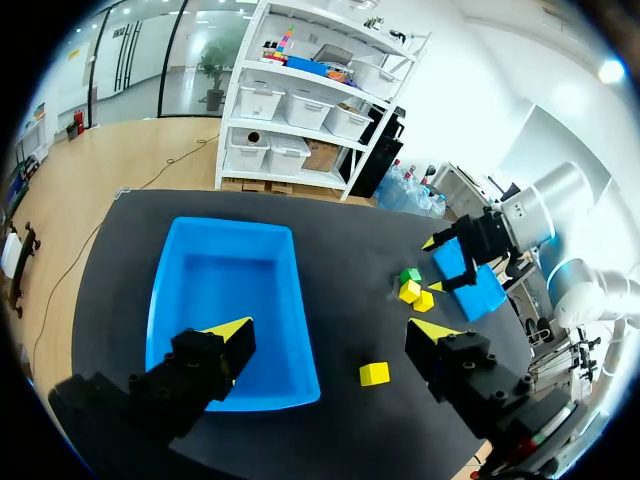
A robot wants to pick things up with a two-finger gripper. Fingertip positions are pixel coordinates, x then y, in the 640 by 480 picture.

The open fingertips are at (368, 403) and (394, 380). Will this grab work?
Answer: No

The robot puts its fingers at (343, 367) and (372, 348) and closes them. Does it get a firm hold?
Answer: No

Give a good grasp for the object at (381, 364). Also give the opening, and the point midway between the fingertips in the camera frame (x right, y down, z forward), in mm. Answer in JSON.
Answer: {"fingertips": [[348, 377], [390, 368]], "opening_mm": 75, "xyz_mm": [59, 185, 257]}

